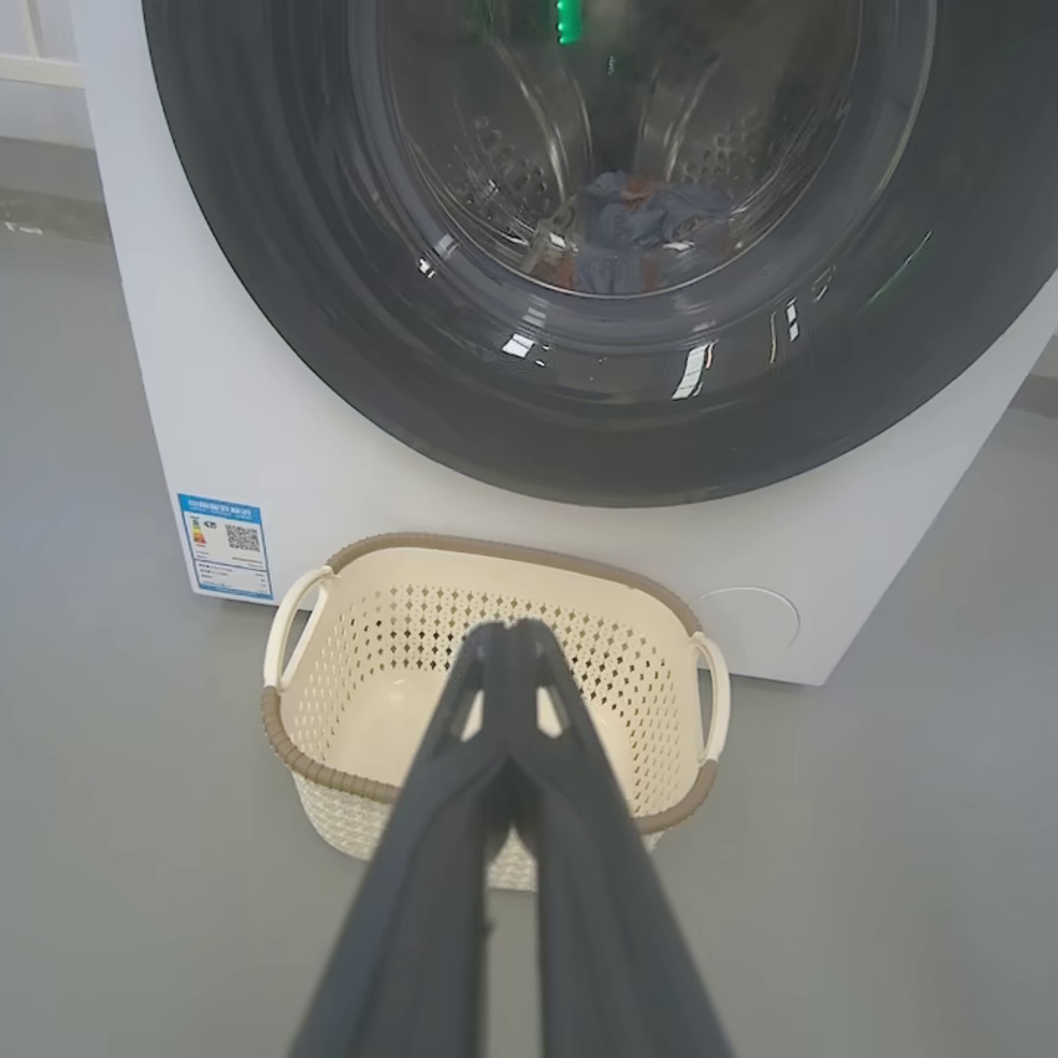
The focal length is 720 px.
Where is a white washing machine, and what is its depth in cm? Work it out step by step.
Pixel: (776, 240)
Endpoints: (135, 341), (1045, 341)
Size in the image = 1045 - 135 = 910 px
Physical size ≈ 56.9 cm
Distance = focal length * physical size / size in the image = 720 * 56.9 / 910 = 45.0 cm
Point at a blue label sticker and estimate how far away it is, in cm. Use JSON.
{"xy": [221, 523], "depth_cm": 56.1}
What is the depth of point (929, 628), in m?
0.76
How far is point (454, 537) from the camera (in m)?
0.55
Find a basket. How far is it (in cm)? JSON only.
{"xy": [410, 585], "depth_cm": 56.4}
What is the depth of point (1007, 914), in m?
0.52
